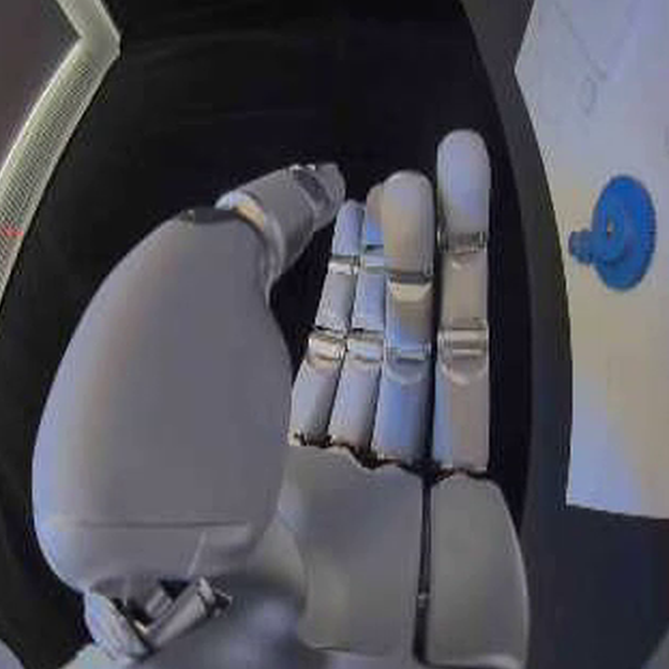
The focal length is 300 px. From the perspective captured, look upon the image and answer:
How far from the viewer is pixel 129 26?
0.92 metres

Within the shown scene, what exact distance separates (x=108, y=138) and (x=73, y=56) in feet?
2.12

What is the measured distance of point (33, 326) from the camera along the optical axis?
75.6cm

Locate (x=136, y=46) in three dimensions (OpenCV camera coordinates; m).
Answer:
(-0.976, -1.187, 0.931)

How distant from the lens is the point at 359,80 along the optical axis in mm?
682

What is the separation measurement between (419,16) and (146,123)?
3.368 feet

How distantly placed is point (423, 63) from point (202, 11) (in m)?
1.03

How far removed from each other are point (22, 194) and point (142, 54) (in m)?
0.87

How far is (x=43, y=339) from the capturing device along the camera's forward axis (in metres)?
0.73

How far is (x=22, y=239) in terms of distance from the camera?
86.0 centimetres

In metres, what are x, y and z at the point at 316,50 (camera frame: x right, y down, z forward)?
(-0.022, -0.699, 0.723)

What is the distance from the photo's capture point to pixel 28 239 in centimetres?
84.8

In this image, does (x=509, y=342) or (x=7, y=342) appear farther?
(x=7, y=342)

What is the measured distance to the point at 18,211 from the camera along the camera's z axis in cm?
80.3

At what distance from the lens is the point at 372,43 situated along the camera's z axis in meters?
0.69

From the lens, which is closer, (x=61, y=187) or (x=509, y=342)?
(x=509, y=342)

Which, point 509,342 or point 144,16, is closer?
point 509,342

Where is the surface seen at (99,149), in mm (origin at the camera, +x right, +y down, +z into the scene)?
(-972, -610, 835)

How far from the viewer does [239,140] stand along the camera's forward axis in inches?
28.05

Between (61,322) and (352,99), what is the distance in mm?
1136

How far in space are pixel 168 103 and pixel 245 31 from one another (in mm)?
377
